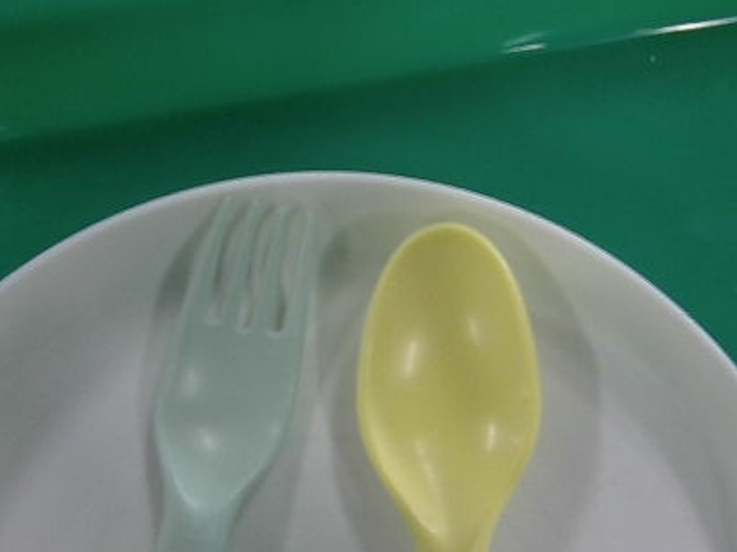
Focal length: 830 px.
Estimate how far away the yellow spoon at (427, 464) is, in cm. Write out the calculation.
Real size ≈ 2.8 cm
Endpoints: (373, 464), (524, 464)
Size in pixels = 524 − 373 = 151 px
Distance from the camera = focal length × real size / size in pixels = 830 × 2.8 / 151 = 15.4 cm
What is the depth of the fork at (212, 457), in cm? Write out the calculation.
Real size ≈ 2.1 cm
Endpoints: (155, 444), (265, 469)
Size in pixels = √((265 − 155)² + (469 − 444)²) = 113 px
Distance from the camera = focal length × real size / size in pixels = 830 × 2.1 / 113 = 15.4 cm
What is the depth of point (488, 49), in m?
0.176
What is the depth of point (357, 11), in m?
0.158
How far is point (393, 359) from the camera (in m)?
0.157
